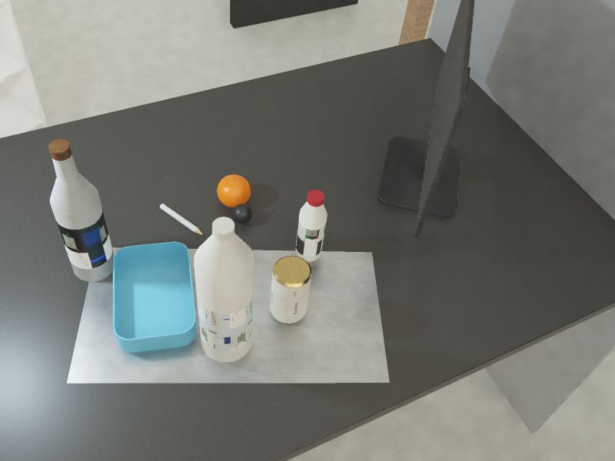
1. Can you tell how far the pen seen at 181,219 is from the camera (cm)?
125 centimeters
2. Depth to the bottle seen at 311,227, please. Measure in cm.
114 centimeters
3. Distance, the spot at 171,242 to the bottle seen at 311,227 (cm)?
26 centimeters
